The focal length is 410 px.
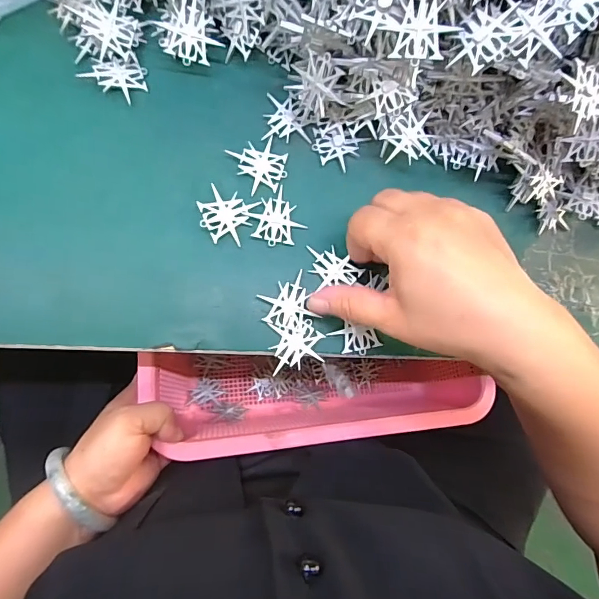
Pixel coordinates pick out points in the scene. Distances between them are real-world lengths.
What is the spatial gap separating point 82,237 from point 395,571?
0.249 m

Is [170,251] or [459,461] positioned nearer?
[170,251]

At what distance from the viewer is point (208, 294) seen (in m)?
0.258

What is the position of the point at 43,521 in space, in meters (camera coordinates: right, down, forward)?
(-0.162, 0.140, 0.258)

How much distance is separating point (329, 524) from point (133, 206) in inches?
8.47

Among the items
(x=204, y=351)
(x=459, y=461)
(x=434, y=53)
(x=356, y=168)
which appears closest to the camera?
(x=434, y=53)

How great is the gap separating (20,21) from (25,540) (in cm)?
32.4

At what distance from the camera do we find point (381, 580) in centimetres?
17.6

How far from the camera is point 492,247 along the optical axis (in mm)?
214

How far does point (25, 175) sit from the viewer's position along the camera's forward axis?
257mm

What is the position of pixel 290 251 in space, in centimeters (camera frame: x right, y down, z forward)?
(-0.6, -3.2, 27.0)

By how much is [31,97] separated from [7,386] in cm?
31.5

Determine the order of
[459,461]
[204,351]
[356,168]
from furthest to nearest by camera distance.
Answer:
[459,461] > [356,168] > [204,351]

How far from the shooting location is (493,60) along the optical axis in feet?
0.719

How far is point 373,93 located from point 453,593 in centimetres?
26.9

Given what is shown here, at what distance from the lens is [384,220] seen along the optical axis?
21.7 centimetres

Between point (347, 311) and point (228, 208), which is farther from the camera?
point (228, 208)

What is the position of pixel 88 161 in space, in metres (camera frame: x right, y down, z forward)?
(-0.135, -0.089, 0.262)

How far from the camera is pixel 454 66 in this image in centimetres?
24.0

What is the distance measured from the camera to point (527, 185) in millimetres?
288

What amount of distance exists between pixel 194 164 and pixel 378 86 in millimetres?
126

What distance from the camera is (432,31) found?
214mm

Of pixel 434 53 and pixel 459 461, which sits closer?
pixel 434 53
